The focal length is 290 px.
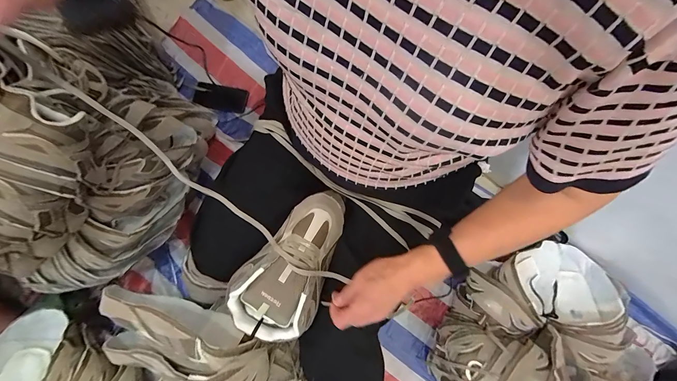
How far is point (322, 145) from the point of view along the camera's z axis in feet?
1.253

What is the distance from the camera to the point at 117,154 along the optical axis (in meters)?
0.611

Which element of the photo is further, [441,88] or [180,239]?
[180,239]

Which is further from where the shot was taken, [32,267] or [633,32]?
[32,267]

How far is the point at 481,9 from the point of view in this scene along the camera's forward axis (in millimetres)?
165

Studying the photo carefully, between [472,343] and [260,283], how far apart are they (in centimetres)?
47.7

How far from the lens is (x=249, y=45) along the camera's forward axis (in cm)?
92.8

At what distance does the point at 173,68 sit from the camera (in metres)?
0.909

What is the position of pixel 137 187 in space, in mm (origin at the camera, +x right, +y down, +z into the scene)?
(-419, -7, 616)

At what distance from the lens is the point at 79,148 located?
1.472ft

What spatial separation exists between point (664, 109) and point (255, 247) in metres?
0.494

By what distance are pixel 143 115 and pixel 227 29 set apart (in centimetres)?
47.2

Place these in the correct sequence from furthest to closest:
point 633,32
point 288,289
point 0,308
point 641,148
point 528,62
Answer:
point 0,308
point 288,289
point 641,148
point 528,62
point 633,32

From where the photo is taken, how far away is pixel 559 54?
172mm

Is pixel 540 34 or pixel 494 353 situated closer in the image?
pixel 540 34

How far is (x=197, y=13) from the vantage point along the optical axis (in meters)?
0.938

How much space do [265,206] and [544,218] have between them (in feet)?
1.305

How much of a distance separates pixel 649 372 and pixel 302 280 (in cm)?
84.4

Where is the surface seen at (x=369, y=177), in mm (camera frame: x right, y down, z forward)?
(43, -18, 412)

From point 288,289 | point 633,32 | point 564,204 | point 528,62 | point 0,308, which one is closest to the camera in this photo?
point 633,32

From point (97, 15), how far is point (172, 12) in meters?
0.766

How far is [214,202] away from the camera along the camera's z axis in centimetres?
47.8

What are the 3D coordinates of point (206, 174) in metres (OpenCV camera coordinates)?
(-0.376, -0.047, 0.842)
